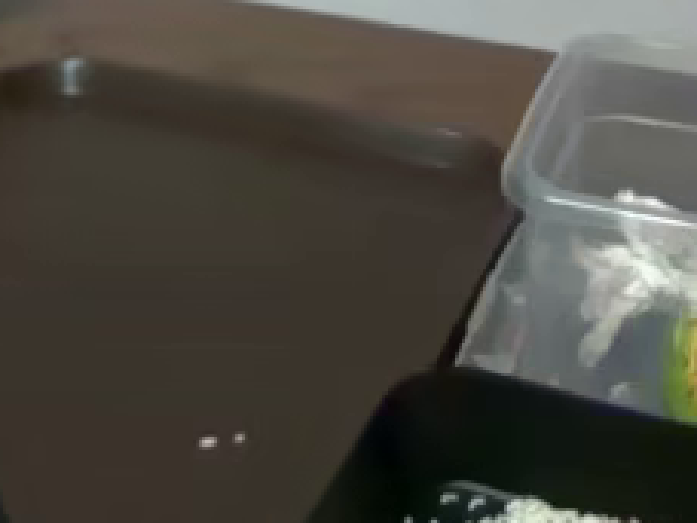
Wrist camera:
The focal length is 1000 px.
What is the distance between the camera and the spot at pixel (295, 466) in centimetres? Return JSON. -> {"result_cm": 32.7}
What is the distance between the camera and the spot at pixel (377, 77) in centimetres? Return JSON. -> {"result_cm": 57.6}
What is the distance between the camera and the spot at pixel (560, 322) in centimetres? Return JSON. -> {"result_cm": 36.1}
